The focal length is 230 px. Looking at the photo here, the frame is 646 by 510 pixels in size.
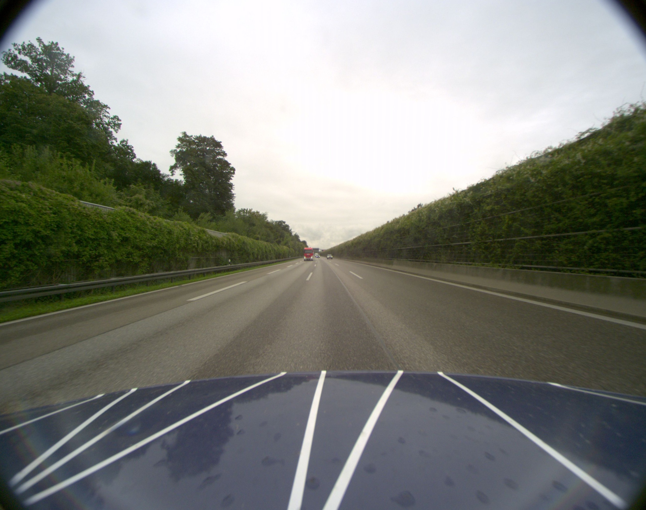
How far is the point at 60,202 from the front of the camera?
30.7 ft

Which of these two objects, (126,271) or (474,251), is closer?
(474,251)

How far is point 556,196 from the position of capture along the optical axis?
6.84m

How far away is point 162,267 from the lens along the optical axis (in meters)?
16.1

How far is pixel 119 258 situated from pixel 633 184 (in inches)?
752

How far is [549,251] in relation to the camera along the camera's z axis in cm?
716

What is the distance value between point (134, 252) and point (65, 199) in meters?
3.80

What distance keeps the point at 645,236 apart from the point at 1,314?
18.6 m

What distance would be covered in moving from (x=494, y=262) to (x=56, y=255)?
17.9 meters

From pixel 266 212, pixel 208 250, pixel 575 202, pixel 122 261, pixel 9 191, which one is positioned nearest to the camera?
pixel 575 202

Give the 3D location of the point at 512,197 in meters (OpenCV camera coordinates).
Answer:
(6.98, -2.22, 8.41)

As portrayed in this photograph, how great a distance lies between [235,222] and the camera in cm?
3365

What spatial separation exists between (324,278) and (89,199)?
553 inches

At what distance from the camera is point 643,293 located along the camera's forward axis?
15.0 feet

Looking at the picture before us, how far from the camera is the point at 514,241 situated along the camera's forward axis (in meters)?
8.80

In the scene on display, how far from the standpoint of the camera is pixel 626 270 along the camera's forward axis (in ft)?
17.2

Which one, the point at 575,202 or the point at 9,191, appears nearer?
the point at 575,202

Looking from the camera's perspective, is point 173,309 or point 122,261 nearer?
point 173,309

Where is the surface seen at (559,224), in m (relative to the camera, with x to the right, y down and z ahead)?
(7.05, -0.98, 6.80)

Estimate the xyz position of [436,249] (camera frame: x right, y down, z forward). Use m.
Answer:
(7.19, -0.53, 14.58)

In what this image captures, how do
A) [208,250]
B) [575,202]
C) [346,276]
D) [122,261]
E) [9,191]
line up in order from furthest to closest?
[208,250], [346,276], [122,261], [9,191], [575,202]

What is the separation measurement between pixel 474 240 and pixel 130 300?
1537 centimetres

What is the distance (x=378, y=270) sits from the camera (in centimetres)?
2178
